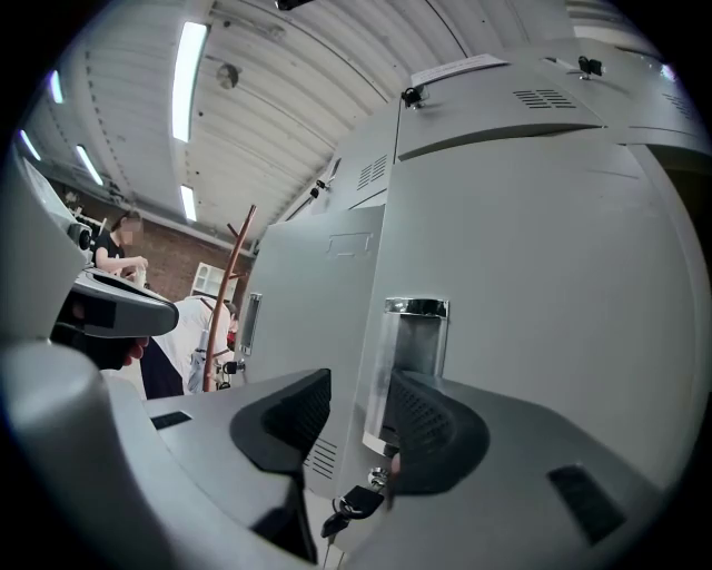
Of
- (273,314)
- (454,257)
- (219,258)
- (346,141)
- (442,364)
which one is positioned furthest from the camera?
(219,258)

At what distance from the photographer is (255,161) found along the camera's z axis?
5.679 ft

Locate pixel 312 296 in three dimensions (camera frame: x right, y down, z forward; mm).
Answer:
(-66, 13, 226)

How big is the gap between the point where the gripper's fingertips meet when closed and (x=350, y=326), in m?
0.086

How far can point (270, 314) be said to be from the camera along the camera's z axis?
25.3 cm

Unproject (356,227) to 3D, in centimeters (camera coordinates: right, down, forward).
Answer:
(-0.5, -8.3, 22.7)

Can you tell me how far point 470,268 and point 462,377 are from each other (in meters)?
0.084

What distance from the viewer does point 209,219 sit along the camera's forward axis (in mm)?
3129

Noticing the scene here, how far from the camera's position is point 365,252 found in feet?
0.694

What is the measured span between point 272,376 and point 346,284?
0.181 metres

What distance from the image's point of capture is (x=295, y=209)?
249.5cm

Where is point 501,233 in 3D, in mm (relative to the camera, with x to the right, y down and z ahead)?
(110, -42, 106)

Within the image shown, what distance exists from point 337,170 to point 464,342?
506 mm

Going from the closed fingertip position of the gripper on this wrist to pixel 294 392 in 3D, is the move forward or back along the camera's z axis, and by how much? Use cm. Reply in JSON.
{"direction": "back", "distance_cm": 3.4}

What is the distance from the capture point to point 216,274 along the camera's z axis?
3379mm

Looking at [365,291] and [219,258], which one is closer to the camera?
[365,291]

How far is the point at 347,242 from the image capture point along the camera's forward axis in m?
0.226

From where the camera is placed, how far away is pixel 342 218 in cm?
24.2

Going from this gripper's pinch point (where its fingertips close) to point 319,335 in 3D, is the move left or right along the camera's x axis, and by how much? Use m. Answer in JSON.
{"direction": "left", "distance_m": 0.044}

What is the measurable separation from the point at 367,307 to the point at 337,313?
1.55 inches

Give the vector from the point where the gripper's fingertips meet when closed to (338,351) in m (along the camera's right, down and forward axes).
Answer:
(-0.018, 0.022, 0.083)

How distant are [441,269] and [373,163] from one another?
0.285 m

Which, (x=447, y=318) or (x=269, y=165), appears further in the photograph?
(x=269, y=165)

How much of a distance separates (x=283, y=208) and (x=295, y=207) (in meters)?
0.520

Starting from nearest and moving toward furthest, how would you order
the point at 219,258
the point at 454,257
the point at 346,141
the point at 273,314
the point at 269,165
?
the point at 454,257, the point at 273,314, the point at 346,141, the point at 269,165, the point at 219,258

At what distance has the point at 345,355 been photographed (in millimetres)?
185

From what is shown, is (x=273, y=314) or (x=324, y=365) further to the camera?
(x=273, y=314)
